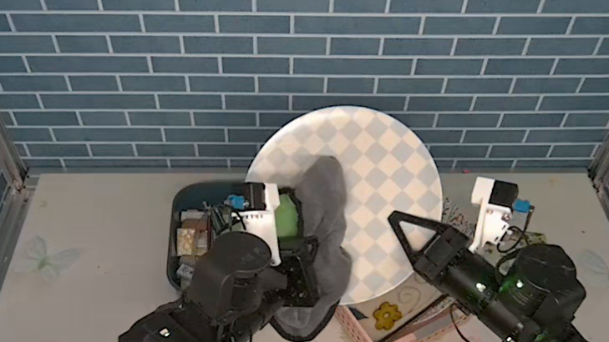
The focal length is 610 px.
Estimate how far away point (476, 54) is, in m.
1.06
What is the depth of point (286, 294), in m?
0.66
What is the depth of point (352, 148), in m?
0.78
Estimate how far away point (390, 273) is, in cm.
74.0
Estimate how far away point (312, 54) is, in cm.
106.2
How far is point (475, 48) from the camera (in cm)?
105.0
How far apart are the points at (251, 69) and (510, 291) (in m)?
0.65
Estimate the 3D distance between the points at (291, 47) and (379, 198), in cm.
40.7
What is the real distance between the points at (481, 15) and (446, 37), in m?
0.06
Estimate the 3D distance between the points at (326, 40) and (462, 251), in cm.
51.2
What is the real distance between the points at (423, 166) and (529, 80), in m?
0.48
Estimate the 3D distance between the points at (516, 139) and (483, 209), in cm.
60.4
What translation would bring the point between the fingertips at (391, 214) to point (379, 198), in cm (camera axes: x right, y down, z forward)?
-1.3, -2.0, 0.7
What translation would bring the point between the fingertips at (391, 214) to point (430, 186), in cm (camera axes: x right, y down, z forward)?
4.6, -3.4, -0.6
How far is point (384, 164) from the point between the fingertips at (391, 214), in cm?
6.5
